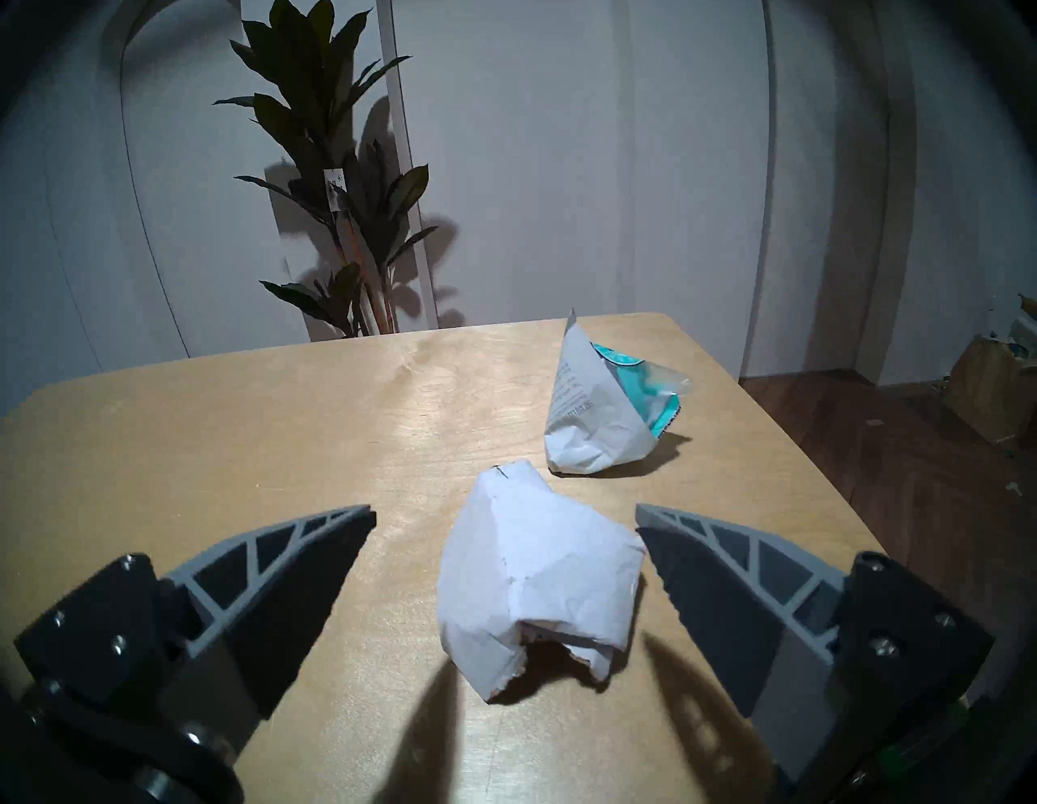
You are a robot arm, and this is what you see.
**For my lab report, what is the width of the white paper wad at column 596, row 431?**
0.074 m

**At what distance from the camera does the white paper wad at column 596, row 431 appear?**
0.251 m

